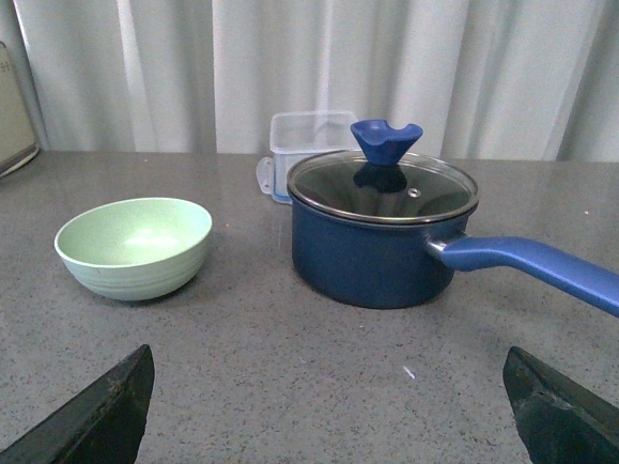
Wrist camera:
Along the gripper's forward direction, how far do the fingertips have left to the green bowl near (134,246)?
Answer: 12.1 in
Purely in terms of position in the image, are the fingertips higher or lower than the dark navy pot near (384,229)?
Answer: lower
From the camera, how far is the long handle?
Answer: 10.2 in
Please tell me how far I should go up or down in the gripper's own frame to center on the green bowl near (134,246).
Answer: down: 5.3 in
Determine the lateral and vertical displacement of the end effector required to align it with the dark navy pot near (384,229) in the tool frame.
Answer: right: 2.6 in, down: 2.7 in
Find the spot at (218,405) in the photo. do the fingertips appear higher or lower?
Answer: higher
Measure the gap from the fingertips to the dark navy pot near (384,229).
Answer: 9.2 in
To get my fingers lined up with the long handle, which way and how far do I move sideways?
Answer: right: 5.8 in
